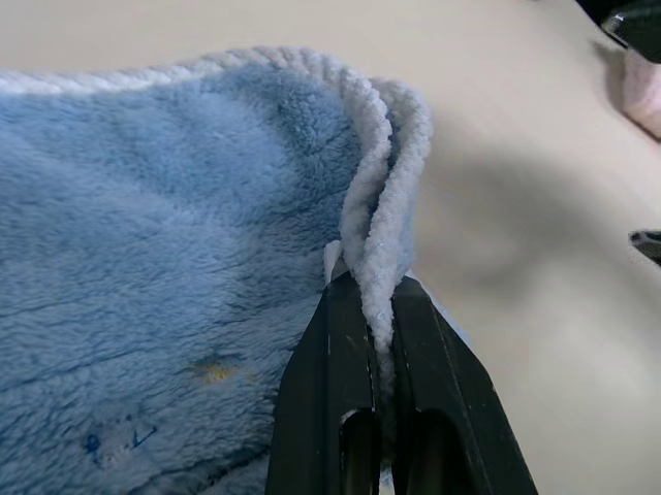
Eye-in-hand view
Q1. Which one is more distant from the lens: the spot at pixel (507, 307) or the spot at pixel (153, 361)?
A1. the spot at pixel (507, 307)

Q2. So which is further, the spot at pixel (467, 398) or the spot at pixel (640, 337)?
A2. The spot at pixel (640, 337) sits farther back.

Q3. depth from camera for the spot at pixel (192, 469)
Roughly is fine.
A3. Looks like 7cm.

